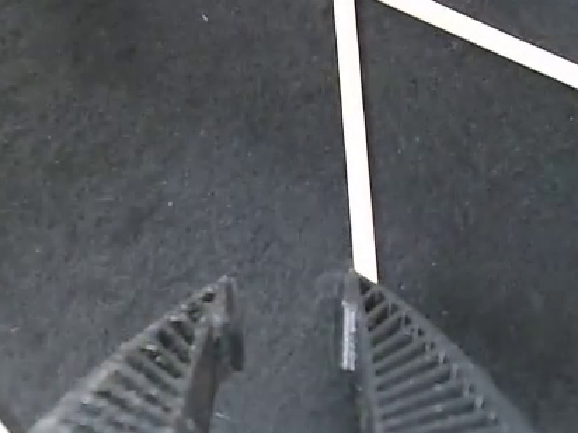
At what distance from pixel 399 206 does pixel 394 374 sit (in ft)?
0.264

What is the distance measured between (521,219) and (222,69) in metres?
0.094

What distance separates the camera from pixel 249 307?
0.556 feet

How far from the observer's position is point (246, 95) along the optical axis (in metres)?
0.181

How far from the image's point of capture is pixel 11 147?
17.5 cm

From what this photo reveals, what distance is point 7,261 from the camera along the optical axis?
16.9 cm

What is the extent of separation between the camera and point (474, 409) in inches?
3.69

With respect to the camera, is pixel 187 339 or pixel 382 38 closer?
pixel 187 339

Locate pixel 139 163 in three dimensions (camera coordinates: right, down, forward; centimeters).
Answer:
(-4.1, -1.5, 17.6)

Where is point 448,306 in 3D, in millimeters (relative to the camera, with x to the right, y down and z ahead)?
(43, 24, 171)

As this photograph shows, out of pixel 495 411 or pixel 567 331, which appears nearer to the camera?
pixel 495 411

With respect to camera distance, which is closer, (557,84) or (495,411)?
(495,411)

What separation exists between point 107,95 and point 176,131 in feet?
0.072

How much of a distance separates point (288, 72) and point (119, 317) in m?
0.083

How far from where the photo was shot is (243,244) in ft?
0.567

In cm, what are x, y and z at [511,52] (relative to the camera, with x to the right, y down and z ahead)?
(6.5, -4.8, 18.7)

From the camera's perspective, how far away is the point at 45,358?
0.541 ft

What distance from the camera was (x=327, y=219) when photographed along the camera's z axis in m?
0.175

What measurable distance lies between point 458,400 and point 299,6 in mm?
130

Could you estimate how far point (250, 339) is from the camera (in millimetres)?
168

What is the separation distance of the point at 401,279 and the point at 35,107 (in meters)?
0.112
